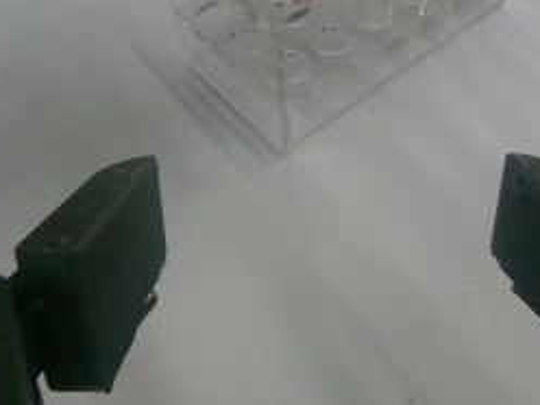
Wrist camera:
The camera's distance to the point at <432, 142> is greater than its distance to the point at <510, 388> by 5.3 cm.
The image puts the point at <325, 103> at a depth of 21.7 cm.
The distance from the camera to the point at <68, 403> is 16.3 cm.
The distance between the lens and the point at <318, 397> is 15.7 cm.
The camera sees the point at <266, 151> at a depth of 21.0 cm.
